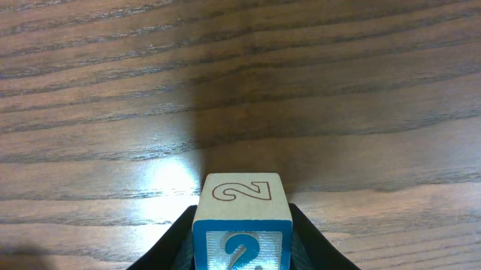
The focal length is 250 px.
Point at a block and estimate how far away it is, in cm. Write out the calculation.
Pixel: (243, 220)
Edge pixels: (194, 221), (291, 221)
Apparent size = 291 - 194 = 97 px
Physical size ~ 2.8 cm
Distance from the camera = focal length * physical size / apparent size = 250 * 2.8 / 97 = 7.2 cm
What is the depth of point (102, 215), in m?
0.108
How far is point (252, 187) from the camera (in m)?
0.086
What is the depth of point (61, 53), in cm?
8.8
